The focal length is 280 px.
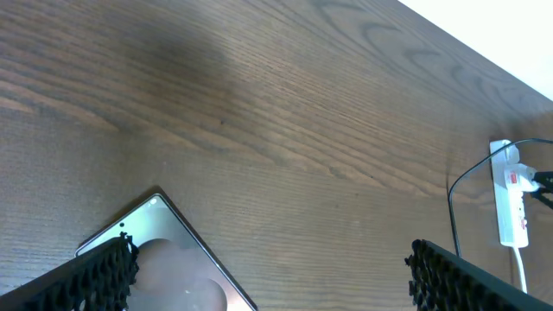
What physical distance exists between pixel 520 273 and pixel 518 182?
7.11 inches

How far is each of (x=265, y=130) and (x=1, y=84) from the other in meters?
0.231

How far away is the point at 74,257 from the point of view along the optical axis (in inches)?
8.74

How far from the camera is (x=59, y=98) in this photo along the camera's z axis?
0.772ft

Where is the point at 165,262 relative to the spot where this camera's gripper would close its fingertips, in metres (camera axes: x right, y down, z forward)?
(-0.098, 0.059, 0.149)

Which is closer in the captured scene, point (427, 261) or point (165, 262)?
point (427, 261)

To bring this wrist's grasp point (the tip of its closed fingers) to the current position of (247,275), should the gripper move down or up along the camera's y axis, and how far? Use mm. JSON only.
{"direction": "down", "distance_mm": 89}

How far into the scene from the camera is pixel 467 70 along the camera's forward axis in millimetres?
596

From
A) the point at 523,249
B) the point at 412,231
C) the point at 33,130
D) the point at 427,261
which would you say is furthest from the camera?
the point at 523,249

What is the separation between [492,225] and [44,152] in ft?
2.264

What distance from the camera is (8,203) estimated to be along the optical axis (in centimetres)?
20.9

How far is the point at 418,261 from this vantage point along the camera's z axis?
92mm

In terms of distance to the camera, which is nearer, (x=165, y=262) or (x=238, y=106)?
(x=165, y=262)

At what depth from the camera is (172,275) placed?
24.6cm

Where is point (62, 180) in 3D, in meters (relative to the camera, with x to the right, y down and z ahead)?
(-0.176, 0.020, 0.227)

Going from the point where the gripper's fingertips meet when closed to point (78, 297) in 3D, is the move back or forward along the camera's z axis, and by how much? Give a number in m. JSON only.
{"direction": "back", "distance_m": 0.026}

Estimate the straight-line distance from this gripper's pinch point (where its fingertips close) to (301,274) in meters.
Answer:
0.246

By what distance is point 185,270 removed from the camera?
0.824 feet

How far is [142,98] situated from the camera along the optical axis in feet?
0.878

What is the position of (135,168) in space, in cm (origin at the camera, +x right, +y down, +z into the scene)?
(-13.1, 1.2, 25.5)

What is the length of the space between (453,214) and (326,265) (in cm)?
27.9

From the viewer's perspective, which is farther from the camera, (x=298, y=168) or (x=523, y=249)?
(x=523, y=249)

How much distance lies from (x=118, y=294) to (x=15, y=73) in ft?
0.786

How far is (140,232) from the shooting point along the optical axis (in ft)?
0.783

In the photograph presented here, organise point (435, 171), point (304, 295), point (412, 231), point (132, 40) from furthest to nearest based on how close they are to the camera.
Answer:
point (435, 171) > point (412, 231) > point (304, 295) > point (132, 40)

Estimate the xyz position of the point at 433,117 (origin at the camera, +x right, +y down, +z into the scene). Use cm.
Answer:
(27.6, -6.8, 50.0)

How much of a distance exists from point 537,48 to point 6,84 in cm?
90.7
